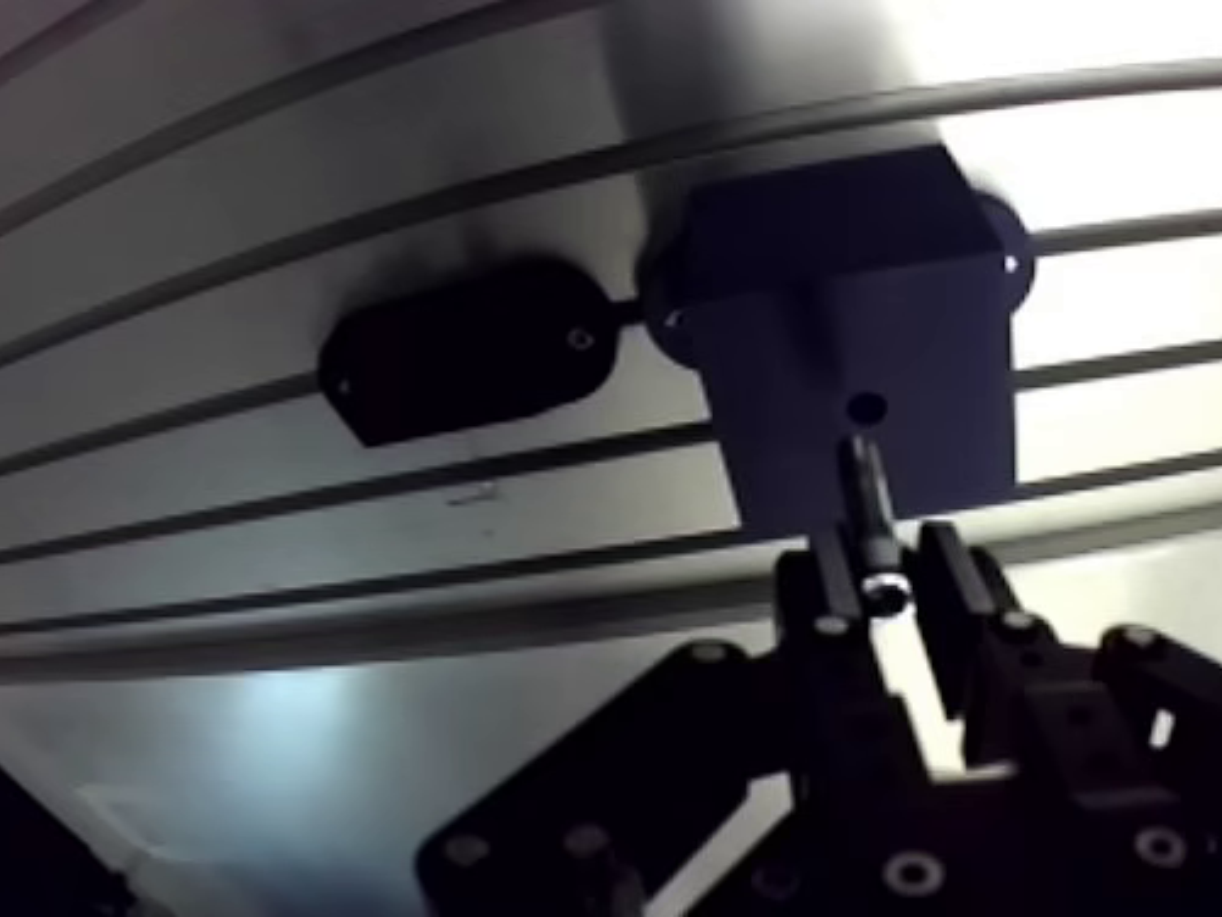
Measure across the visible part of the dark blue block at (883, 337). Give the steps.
Actual size ~ 7.6 cm
Endpoints: (691, 370), (1011, 316)
Size in the image = sqrt((1011 - 691)**2 + (370 - 316)**2) = 325 px
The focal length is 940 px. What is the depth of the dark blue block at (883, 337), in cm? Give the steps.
Depth = focal length * actual size / size in the image = 940 * 7.6 / 325 = 22.0 cm
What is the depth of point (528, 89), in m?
0.242
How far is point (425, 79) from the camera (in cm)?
24.0
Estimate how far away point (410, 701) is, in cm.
40.2
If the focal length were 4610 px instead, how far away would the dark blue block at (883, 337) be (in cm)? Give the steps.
Depth = focal length * actual size / size in the image = 4610 * 7.6 / 325 = 107.8 cm
